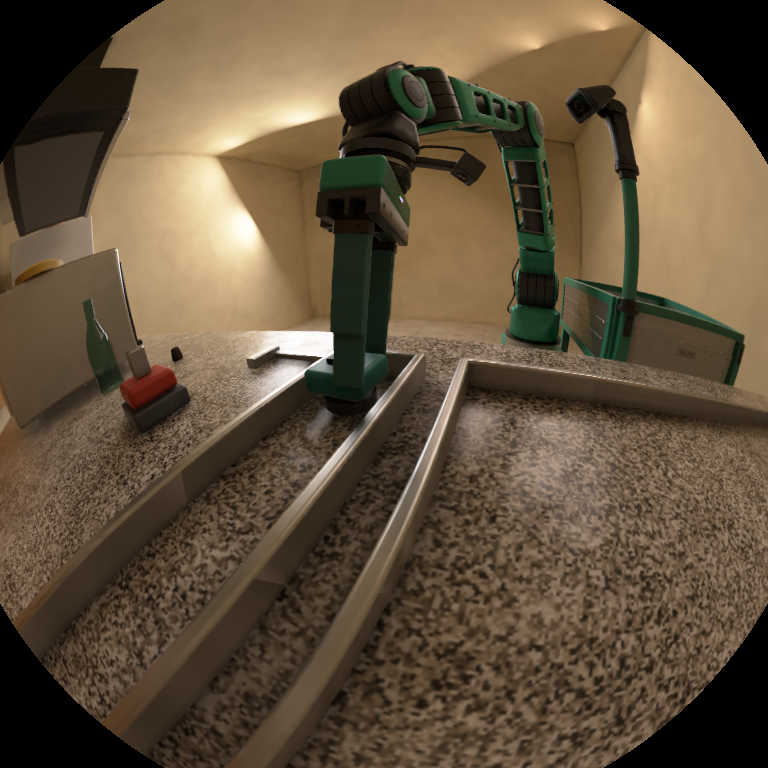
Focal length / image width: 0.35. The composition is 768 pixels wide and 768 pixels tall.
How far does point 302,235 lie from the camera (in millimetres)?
4271

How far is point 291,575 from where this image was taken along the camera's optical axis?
112 mm

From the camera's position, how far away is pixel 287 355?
0.403 m

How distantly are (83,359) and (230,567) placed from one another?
68.9 centimetres

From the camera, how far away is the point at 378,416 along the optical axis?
0.199m

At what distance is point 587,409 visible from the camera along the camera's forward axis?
22.5 centimetres

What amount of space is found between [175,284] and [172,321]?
1.490 ft

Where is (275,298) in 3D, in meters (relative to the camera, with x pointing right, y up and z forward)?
(-1.800, 1.418, 4.019)

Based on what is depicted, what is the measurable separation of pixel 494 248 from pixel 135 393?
4078mm

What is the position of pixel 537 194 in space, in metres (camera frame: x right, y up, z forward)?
(0.342, 0.422, 0.418)

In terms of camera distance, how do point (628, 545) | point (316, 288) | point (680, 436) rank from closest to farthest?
1. point (628, 545)
2. point (680, 436)
3. point (316, 288)

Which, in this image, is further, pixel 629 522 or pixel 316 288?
pixel 316 288

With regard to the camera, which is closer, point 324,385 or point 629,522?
point 629,522

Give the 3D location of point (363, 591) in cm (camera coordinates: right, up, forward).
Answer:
(-0.8, -8.2, 8.3)

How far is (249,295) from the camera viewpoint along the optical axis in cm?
350.8

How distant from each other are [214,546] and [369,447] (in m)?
0.130

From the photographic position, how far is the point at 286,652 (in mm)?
72

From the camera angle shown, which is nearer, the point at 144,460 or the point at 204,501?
the point at 204,501

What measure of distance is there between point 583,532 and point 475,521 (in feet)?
0.239

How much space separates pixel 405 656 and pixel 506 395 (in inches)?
9.93

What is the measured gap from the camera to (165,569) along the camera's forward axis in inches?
3.89

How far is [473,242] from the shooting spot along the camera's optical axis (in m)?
3.344

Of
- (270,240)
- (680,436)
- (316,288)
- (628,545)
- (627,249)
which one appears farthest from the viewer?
(316,288)
